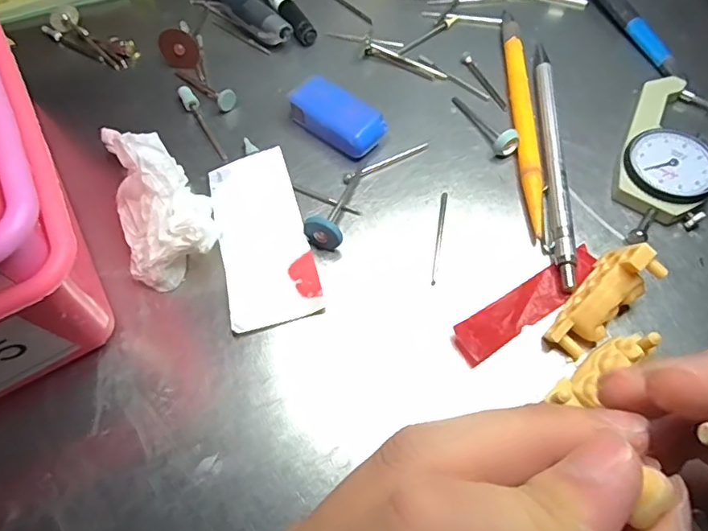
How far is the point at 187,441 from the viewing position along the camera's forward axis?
183 mm

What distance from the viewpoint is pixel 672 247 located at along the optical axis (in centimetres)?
21.4

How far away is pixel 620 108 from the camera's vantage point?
9.95 inches

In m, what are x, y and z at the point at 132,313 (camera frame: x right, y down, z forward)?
(-0.088, 0.019, 0.206)

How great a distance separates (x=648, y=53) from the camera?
0.27 m

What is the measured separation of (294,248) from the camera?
0.21 m

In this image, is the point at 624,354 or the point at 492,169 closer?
the point at 624,354

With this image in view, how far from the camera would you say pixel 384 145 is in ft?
0.80

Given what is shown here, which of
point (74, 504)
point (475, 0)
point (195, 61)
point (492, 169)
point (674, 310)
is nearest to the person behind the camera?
point (74, 504)

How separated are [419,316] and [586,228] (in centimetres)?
8.5

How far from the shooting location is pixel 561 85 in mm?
265

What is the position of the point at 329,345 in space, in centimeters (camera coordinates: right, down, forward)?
(-0.9, 3.1, 19.9)

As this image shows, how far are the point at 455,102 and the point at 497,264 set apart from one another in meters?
0.09

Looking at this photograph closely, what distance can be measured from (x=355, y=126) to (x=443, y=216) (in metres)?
0.06

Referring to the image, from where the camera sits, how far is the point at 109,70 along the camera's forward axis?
27.4 cm

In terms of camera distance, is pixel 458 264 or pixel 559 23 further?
pixel 559 23

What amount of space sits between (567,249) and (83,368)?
19.1 cm

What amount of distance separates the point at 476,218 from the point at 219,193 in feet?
0.37

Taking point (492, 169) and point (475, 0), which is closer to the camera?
point (492, 169)

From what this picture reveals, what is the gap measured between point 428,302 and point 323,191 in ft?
0.22

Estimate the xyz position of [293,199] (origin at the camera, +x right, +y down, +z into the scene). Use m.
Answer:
(-0.026, -0.028, 0.222)

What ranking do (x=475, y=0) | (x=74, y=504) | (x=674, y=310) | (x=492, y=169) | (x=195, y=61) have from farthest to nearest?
(x=475, y=0)
(x=195, y=61)
(x=492, y=169)
(x=674, y=310)
(x=74, y=504)

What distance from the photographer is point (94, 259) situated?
0.21 m
